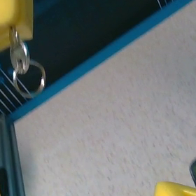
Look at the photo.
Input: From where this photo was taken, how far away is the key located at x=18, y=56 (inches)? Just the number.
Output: 4.6
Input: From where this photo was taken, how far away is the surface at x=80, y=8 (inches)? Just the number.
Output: 27.1
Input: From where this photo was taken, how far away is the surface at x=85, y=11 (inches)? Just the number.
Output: 27.4
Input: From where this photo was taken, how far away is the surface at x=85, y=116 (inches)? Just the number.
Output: 22.0
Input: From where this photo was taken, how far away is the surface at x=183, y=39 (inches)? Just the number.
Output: 23.5
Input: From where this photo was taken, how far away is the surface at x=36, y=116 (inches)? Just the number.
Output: 25.6
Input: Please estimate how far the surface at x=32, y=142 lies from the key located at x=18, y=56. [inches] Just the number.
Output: 19.2
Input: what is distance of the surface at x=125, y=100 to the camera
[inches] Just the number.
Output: 21.2
